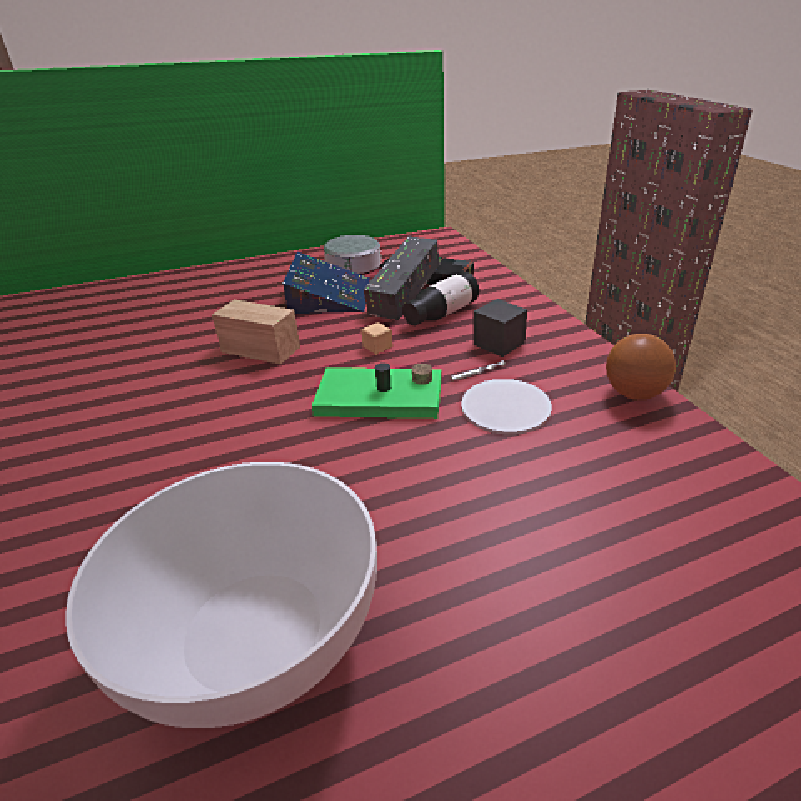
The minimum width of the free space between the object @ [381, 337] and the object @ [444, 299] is 4.4 centimetres.
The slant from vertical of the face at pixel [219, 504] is 16 degrees.
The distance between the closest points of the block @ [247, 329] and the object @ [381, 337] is 7.4 centimetres.
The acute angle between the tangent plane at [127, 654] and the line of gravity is 37 degrees.
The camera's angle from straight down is 55 degrees.
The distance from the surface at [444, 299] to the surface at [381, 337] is 10.5 centimetres.
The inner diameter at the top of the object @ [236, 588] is 16.5 centimetres.
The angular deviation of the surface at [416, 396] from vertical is 90 degrees.
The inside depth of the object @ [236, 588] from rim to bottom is 7.0 centimetres.
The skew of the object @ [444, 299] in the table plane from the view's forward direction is 48 degrees.
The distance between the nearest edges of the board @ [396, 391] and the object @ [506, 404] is 2.3 centimetres.
